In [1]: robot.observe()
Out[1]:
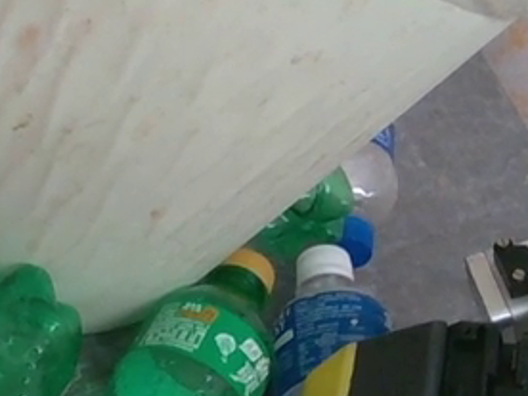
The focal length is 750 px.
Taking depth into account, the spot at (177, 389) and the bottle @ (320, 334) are 8.9 centimetres apart.
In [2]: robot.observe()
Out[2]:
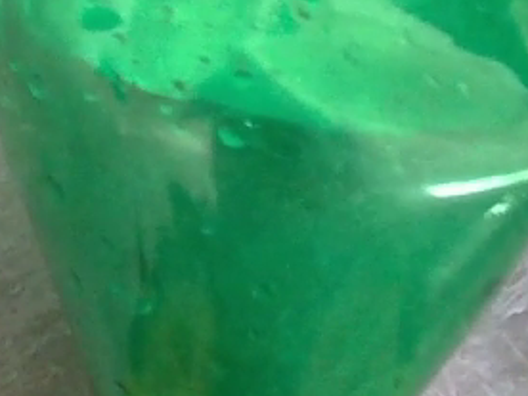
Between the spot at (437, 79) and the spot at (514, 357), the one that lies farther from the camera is the spot at (514, 357).
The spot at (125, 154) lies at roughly 6.0 centimetres from the camera.
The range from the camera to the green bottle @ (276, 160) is 5.9 centimetres.
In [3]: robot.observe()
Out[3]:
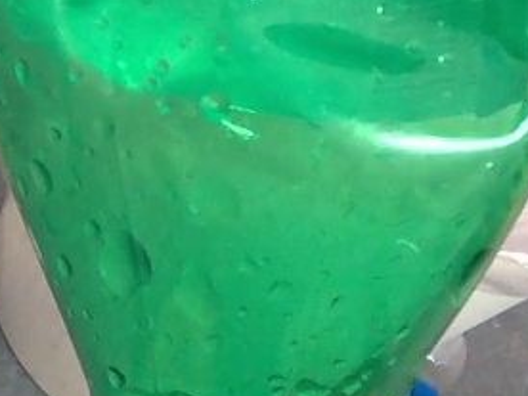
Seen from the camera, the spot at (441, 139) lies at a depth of 6.2 centimetres.
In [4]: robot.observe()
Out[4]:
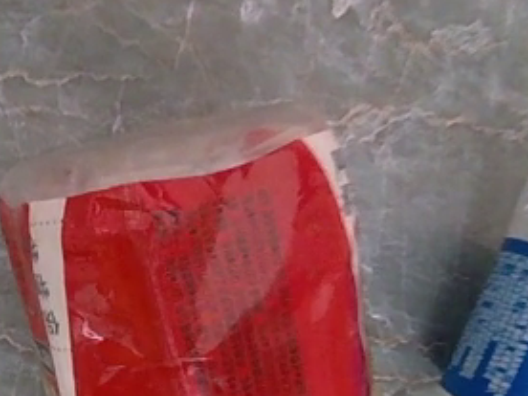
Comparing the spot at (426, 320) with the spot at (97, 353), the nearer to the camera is the spot at (97, 353).
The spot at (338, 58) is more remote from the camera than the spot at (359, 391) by 6.4 centimetres.
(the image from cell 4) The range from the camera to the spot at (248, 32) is 17.7 centimetres.
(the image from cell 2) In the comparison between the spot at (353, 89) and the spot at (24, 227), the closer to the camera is the spot at (353, 89).
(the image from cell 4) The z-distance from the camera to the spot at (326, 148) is 12.0 centimetres.
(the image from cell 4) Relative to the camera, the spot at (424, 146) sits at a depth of 20.2 centimetres.
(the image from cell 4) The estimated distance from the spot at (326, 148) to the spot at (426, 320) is 10.0 centimetres.
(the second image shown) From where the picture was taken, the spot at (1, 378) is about 9.2 centimetres away.
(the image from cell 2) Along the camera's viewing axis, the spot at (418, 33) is 6.3 centimetres out.
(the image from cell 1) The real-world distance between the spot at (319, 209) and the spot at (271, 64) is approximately 21.0 centimetres.
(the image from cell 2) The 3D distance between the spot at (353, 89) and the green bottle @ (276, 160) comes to 0.8 centimetres.
